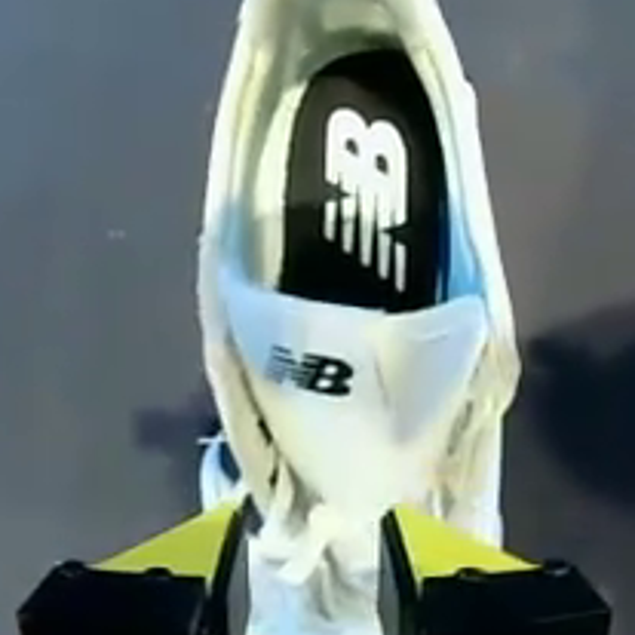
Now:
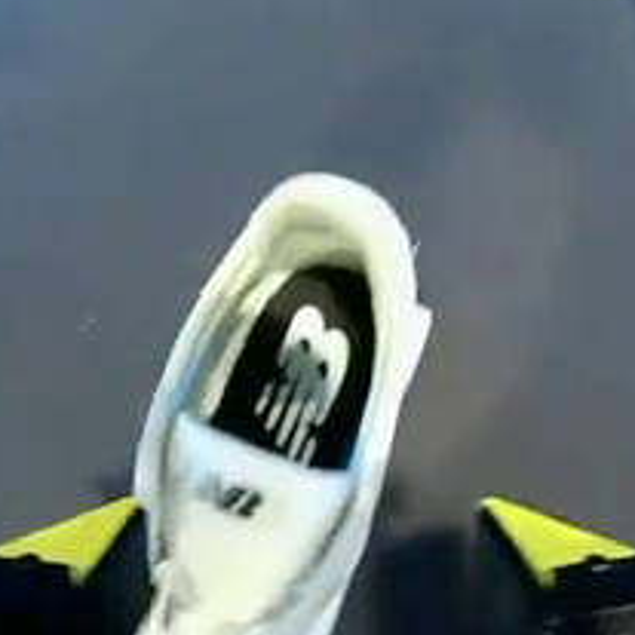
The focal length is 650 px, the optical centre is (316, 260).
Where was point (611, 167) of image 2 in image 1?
out of view
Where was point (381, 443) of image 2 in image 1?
[481, 216]
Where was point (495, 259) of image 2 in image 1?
[513, 18]
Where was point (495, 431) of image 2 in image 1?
[581, 194]
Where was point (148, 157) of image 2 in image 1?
[116, 49]
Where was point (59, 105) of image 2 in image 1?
[7, 40]
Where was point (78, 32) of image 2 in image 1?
out of view
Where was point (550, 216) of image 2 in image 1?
out of view
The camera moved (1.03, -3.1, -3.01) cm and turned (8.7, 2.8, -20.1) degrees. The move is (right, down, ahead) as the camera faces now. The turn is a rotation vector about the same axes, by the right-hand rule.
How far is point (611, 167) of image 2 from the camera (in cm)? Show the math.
Match in image 1: out of view, so can't triangulate
Estimated depth ≈ 31.9 cm
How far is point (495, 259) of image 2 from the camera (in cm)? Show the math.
Match in image 1: (513, 18)
Lens distortion: too large to triangulate
Estimated depth ≈ 30.4 cm
